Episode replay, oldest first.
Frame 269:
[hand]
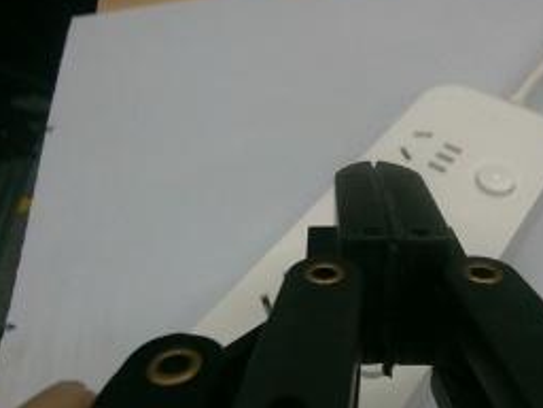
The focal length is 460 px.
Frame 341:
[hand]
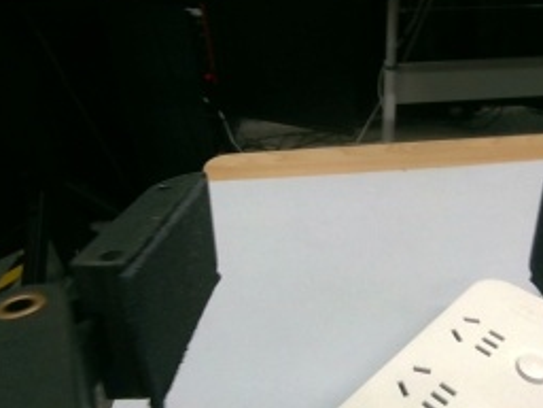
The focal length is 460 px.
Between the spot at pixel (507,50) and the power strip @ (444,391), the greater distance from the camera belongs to the spot at pixel (507,50).
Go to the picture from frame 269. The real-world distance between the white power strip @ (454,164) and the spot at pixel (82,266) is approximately 7 inches.
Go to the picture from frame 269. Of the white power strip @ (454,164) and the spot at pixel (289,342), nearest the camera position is the spot at pixel (289,342).
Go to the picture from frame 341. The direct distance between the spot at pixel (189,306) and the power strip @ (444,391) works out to 6 inches.
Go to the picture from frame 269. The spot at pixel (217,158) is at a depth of 10 inches.
